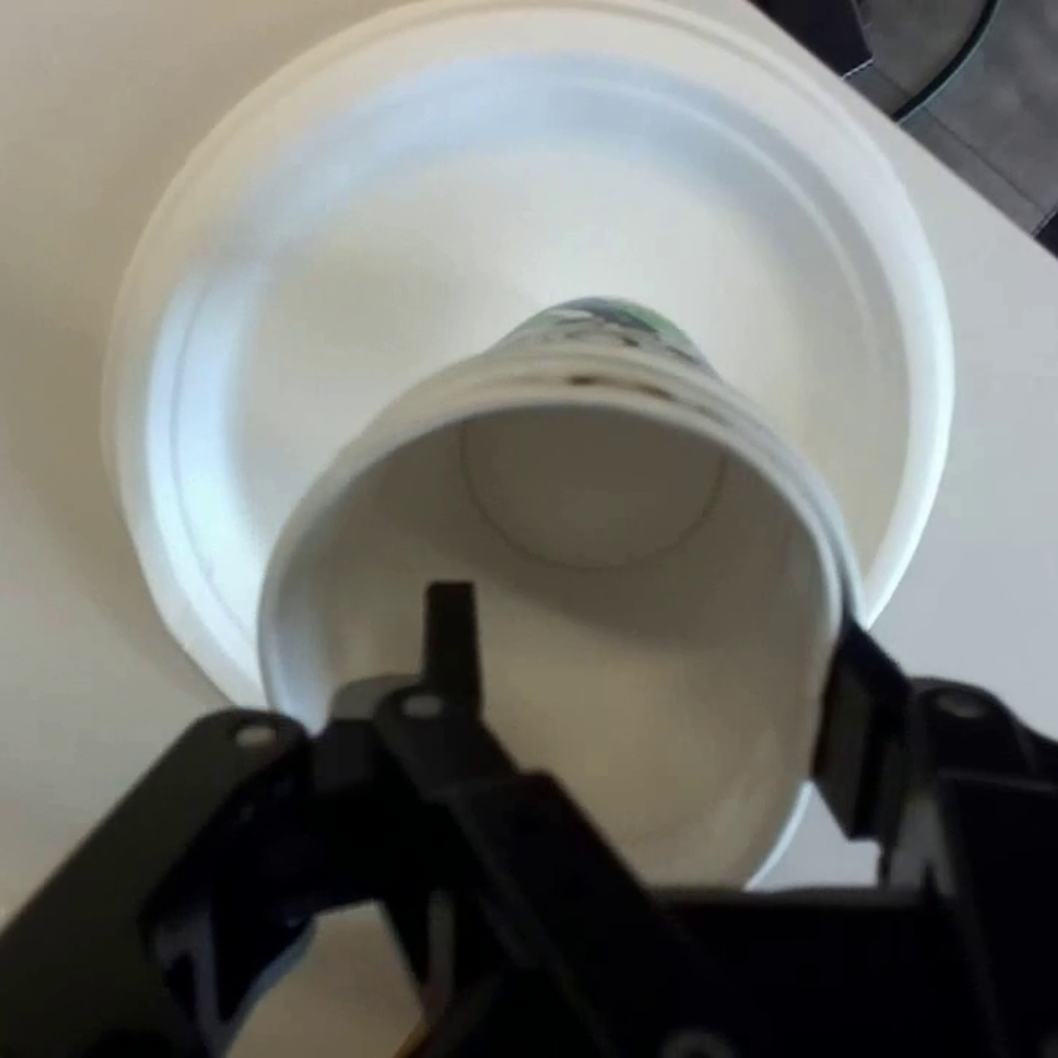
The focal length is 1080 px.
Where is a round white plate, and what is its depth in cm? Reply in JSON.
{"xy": [501, 159], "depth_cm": 27.6}
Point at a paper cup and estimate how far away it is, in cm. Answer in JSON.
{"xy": [573, 479], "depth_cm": 23.2}
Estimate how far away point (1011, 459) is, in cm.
31.1
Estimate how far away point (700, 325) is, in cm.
29.4
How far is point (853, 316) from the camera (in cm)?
29.2
